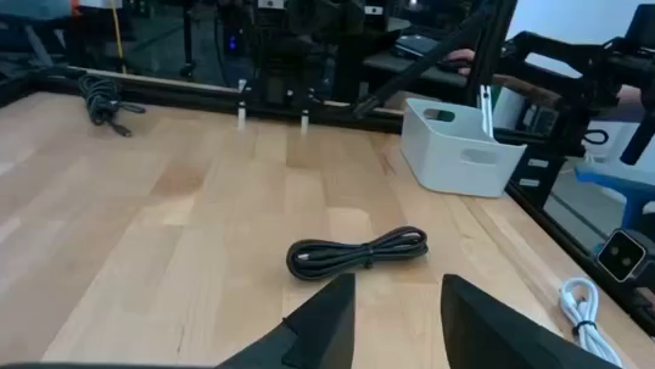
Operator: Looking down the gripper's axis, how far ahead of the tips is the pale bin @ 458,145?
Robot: ~41.2 centimetres
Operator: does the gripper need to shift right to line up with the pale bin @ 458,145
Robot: Yep
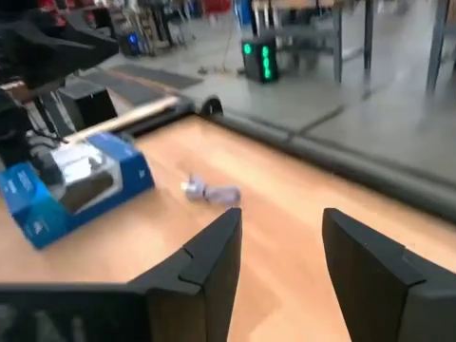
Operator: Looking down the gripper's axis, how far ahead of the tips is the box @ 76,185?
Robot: ~30.5 centimetres
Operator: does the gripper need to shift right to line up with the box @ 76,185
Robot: Nope
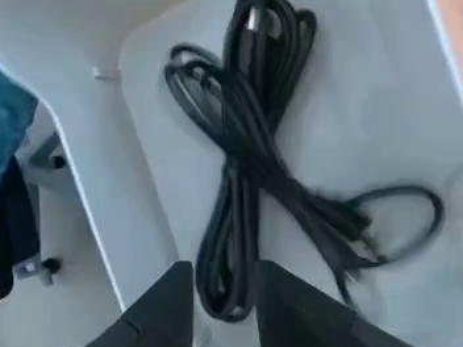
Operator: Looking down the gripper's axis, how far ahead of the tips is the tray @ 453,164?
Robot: ~7.2 centimetres
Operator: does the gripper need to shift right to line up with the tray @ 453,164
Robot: Yep
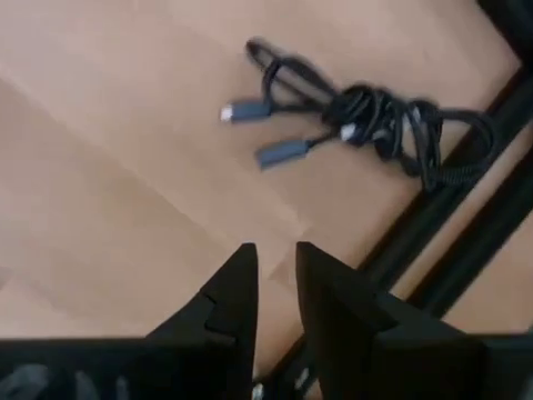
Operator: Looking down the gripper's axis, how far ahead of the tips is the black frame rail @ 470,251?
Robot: ~14.8 centimetres
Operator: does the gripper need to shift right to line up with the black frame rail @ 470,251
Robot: Yep
